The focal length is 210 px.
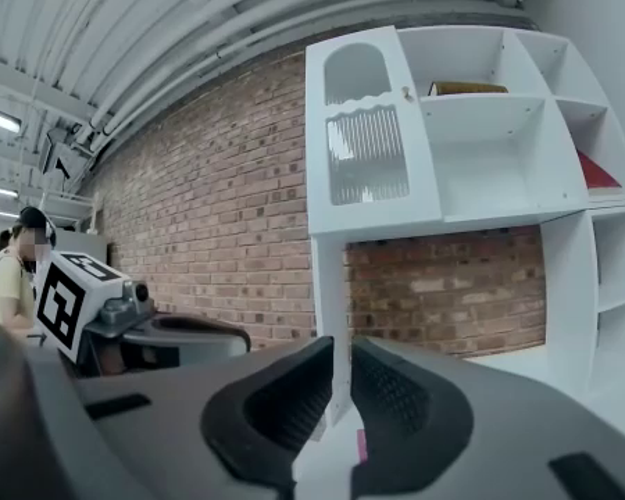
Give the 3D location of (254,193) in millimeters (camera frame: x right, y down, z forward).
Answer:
(-272, -259, 957)

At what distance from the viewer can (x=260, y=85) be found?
101.3 cm

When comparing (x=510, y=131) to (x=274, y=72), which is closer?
(x=510, y=131)

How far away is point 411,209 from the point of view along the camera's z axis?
15.72 inches

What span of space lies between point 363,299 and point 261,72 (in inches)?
53.67

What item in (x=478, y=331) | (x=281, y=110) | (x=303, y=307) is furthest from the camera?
(x=281, y=110)

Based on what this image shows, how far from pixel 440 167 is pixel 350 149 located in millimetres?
364

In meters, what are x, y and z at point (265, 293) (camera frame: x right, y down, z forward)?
(-0.203, 0.189, 0.908)

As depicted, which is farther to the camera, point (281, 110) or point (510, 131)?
point (281, 110)

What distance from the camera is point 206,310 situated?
1047 mm

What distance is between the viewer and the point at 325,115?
1.600 ft

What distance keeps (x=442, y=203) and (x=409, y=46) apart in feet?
1.83

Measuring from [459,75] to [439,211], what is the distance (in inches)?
27.28

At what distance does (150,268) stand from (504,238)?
1913 millimetres

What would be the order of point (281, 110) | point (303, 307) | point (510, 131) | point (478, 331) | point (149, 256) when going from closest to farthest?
point (510, 131) < point (478, 331) < point (303, 307) < point (281, 110) < point (149, 256)

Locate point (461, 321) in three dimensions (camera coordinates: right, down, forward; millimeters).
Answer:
(512, 260, 605)

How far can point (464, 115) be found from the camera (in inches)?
16.87

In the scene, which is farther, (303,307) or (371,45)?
(303,307)

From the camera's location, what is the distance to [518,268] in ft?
1.73

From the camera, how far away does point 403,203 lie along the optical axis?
1.336 feet

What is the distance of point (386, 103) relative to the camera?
425mm

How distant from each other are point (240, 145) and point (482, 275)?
1235 millimetres

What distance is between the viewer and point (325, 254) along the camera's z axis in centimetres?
55.1
